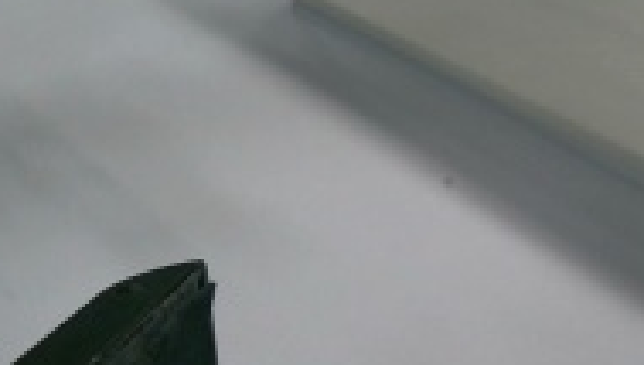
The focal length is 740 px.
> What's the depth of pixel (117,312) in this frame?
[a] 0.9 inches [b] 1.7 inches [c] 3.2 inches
[c]
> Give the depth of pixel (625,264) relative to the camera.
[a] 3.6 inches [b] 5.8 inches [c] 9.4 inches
[c]
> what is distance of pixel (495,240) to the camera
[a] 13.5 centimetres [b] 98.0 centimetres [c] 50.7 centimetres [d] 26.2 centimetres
[d]
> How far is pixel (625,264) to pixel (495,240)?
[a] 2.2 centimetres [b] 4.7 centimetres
[b]
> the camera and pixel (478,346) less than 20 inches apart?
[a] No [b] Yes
[b]
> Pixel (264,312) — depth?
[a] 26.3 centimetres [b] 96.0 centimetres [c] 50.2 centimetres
[a]
